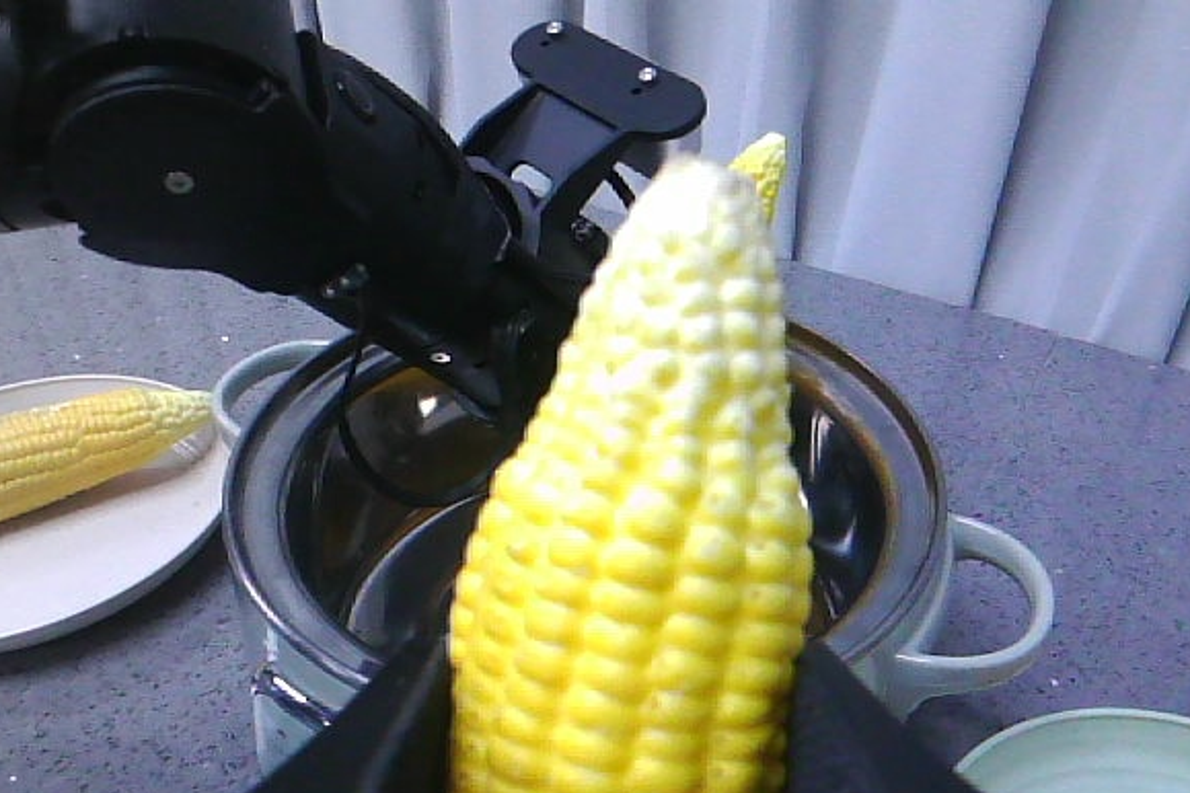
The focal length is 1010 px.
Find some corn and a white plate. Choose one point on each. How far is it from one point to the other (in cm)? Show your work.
Corn: pixel (629, 611), depth ≈ 10.1 cm
White plate: pixel (46, 574), depth ≈ 46.6 cm
Offset across the image ≈ 26.5 cm
Depth offset = 46.6 - 10.1 = 36.5 cm
Total distance = sqrt(offset across the image^2 + depth offset^2) = sqrt(26.5^2 + 36.5^2) = 45.1 cm
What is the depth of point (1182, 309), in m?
0.622
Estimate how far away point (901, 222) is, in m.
0.682
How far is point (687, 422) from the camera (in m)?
0.102
